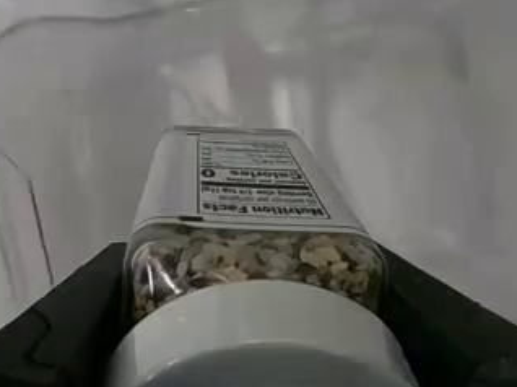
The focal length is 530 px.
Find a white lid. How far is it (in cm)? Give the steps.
Pixel: (260, 376)
Edges: (111, 373), (408, 373)
Apparent size = 408 - 111 = 297 px
Actual size ≈ 3.6 cm
Depth = focal length × actual size / apparent size = 530 × 3.6 / 297 = 6.4 cm
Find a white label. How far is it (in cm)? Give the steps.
Pixel: (254, 184)
Edges: (197, 175), (307, 180)
Apparent size = √((307 - 197)² + (180 - 175)²) = 110 px
Actual size ≈ 2.2 cm
Depth = focal length × actual size / apparent size = 530 × 2.2 / 110 = 10.6 cm
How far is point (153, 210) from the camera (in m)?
0.090
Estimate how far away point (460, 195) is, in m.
0.315
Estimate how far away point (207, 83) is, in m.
0.310
